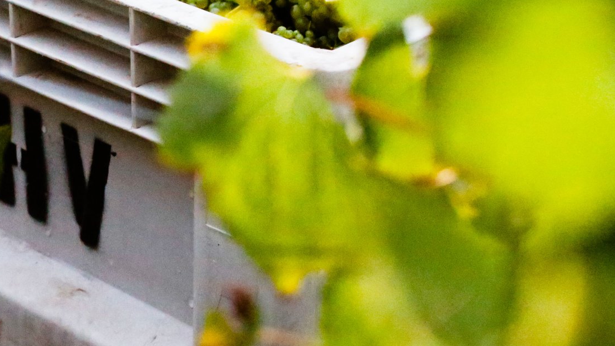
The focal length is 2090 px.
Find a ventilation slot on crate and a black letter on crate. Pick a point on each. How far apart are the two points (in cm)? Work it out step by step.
Ventilation slot on crate: pixel (69, 6), depth ≈ 238.7 cm
Black letter on crate: pixel (85, 185), depth ≈ 245.6 cm
Offset in the image plane ≈ 20.9 cm
Depth offset = 245.6 − 238.7 = 6.9 cm
Straight-line distance = √(offset in the image plane² + depth offset²) = √(20.9² + 6.9²) = 22.0 cm
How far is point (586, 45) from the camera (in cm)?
121.4
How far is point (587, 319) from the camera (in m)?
1.214
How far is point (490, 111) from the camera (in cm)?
121.2
